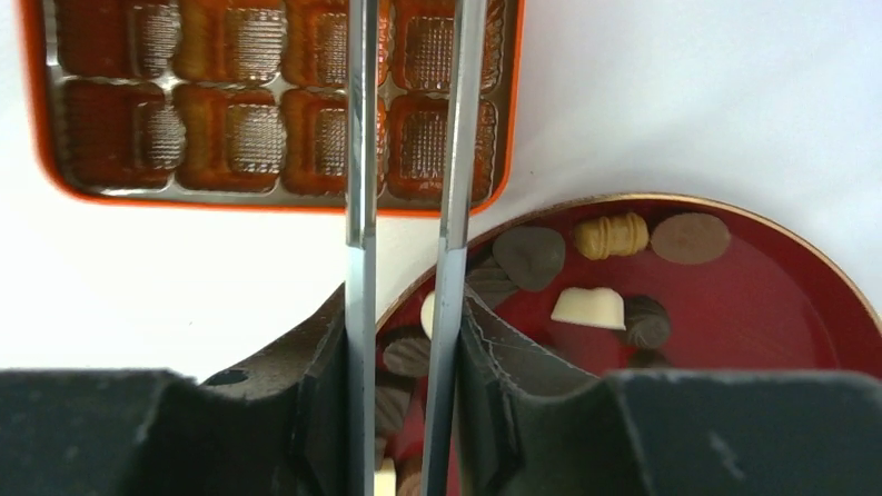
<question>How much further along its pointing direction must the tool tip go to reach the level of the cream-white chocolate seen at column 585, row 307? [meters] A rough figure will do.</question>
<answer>0.04 m</answer>
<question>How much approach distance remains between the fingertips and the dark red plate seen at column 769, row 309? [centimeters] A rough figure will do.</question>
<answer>5 cm</answer>
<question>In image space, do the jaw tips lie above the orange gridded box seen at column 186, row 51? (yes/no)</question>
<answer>no</answer>
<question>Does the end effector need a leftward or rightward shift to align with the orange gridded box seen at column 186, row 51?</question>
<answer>left</answer>
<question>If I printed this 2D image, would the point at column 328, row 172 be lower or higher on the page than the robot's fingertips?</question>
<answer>higher</answer>
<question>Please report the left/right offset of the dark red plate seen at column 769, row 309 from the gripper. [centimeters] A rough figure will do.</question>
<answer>right: 20 cm</answer>
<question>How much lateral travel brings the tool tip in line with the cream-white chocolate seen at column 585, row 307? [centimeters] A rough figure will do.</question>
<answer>right: 9 cm</answer>
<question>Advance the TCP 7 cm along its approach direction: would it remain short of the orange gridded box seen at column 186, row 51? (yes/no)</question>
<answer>yes</answer>
